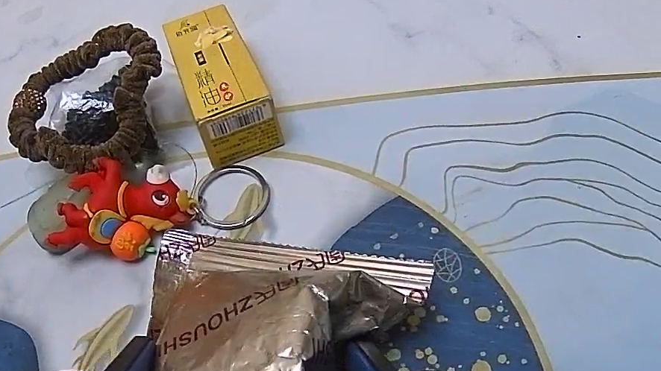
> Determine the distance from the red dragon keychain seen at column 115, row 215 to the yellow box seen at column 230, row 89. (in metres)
0.065 m
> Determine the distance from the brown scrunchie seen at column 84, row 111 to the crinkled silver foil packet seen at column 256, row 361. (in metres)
0.147 m
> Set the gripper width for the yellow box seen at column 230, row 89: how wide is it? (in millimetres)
30 mm
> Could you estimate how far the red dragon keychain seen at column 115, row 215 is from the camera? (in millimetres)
202 mm
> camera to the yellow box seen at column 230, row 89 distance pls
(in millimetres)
210 mm
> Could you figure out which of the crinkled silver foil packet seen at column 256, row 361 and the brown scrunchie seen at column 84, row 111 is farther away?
the brown scrunchie
